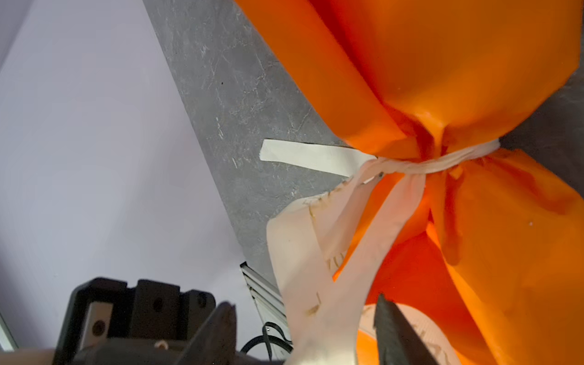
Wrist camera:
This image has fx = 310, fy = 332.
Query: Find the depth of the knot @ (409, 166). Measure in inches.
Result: Depth: 5.0 inches.
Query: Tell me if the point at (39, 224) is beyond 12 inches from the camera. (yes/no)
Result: yes
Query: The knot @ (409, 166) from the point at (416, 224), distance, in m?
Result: roughly 0.031 metres
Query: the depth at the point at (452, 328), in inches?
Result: The camera is 4.9 inches from the point at (452, 328).
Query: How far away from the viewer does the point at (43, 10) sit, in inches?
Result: Estimated at 20.7 inches.
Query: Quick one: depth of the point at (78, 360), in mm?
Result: I'd estimate 133 millimetres.
